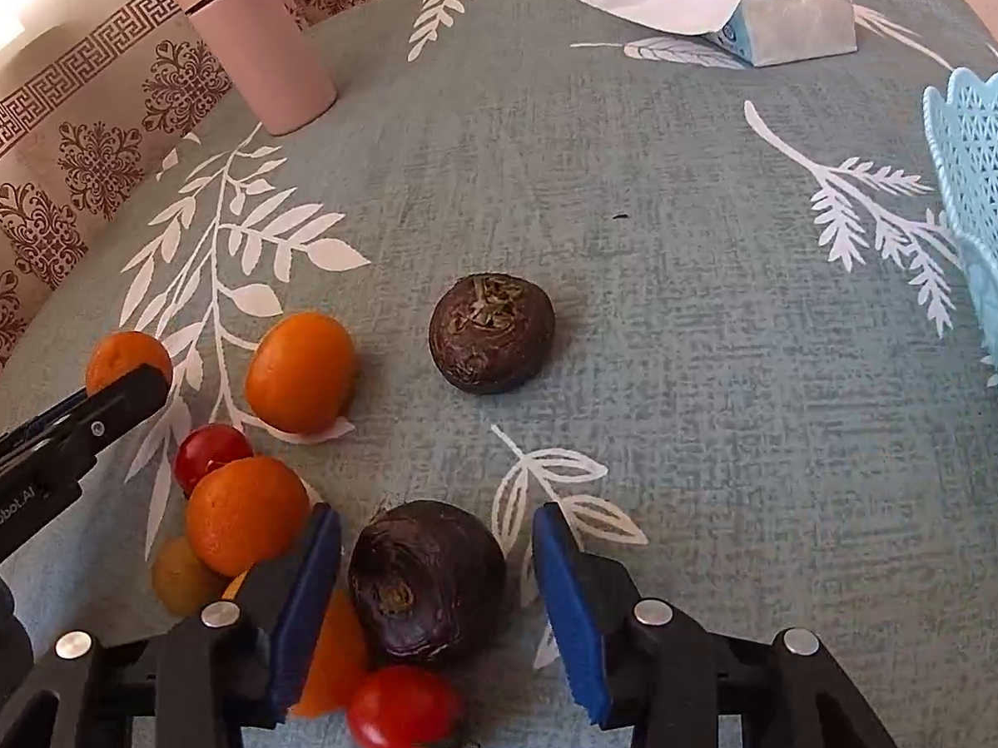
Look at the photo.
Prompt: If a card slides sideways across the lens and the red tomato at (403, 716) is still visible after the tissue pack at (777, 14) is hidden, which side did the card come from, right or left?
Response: right

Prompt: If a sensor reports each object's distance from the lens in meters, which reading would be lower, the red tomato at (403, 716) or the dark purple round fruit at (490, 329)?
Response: the red tomato

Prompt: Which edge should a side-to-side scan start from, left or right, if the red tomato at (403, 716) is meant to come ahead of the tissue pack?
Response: left

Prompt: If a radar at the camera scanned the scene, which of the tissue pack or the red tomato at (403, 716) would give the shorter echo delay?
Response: the red tomato

